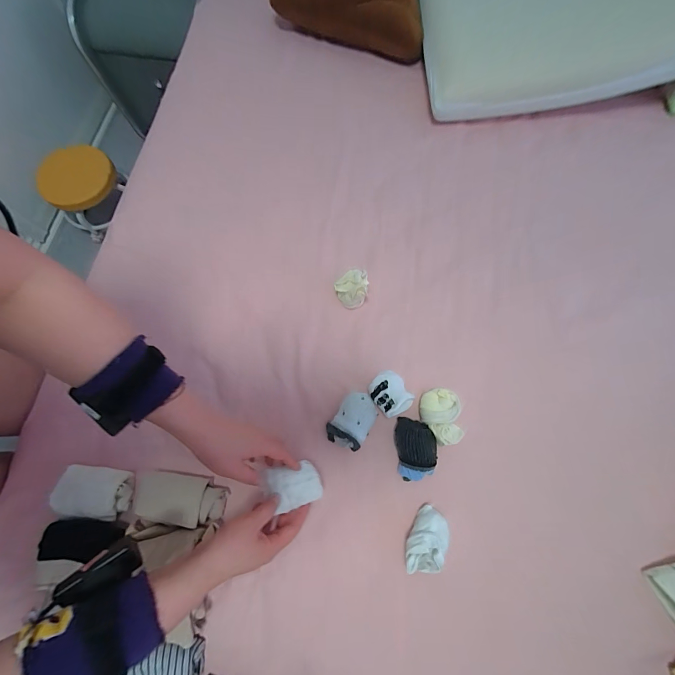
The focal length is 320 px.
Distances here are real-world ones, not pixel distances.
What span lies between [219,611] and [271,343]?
1.337 feet

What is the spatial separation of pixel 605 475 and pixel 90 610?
728 mm

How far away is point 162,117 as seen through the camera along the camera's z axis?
77.6 centimetres

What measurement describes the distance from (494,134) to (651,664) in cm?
91.0

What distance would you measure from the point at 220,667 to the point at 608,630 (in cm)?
55.3

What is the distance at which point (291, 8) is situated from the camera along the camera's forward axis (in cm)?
73.3

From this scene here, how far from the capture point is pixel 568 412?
589 millimetres

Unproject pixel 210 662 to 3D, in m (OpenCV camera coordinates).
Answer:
(-0.177, 0.451, 0.449)

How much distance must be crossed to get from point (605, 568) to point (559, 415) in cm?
23.5

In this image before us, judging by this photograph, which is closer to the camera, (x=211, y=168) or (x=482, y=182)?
(x=482, y=182)

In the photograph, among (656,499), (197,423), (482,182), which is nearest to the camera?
(197,423)

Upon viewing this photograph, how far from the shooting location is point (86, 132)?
53.52 inches

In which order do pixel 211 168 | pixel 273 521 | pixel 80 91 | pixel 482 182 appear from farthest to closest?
pixel 80 91
pixel 211 168
pixel 482 182
pixel 273 521

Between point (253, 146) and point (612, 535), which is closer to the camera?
point (612, 535)

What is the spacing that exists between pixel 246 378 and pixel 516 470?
0.52 metres

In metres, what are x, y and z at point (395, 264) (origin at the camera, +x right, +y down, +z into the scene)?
(0.106, -0.133, 0.591)

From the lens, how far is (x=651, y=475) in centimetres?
52.3

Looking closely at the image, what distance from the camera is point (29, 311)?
26.1 centimetres

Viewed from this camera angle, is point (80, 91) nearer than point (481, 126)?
No

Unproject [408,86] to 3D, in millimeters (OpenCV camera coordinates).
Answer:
(171, -600, 772)

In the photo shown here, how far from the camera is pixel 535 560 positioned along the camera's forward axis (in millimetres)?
539

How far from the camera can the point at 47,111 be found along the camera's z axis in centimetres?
134.0

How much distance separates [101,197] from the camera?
1150mm
